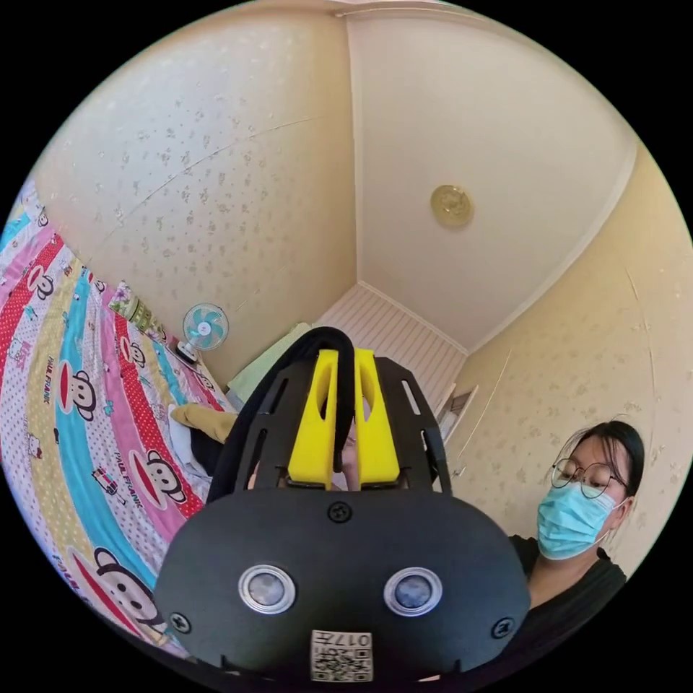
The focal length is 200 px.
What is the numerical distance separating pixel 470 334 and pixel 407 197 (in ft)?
7.050

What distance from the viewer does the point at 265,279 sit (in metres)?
2.078

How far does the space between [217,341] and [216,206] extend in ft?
3.776

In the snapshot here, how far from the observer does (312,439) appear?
71mm

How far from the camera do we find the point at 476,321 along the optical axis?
2577 millimetres

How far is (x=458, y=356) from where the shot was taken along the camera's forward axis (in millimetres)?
3217

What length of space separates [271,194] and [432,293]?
239.6cm

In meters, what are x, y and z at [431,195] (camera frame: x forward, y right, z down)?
(1.638, 0.842, -1.648)

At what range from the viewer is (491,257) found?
1737 mm

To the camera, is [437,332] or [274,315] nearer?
[274,315]

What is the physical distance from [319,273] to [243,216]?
142.2cm

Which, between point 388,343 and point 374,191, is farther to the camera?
point 388,343

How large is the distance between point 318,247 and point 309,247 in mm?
167

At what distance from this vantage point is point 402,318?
3.470m

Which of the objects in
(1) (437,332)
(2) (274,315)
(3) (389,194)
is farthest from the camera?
(1) (437,332)

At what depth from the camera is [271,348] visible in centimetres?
286.9

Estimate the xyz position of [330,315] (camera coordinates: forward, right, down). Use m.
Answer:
(3.519, -0.337, -0.671)

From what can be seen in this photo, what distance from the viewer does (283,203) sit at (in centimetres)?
161.7

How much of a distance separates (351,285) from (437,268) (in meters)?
1.676

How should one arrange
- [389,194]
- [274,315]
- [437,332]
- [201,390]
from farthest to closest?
[437,332] → [274,315] → [389,194] → [201,390]

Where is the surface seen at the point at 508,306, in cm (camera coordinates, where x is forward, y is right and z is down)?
(202.6, 195.0, -58.8)

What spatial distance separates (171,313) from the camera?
1.349m

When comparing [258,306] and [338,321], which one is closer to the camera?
[258,306]
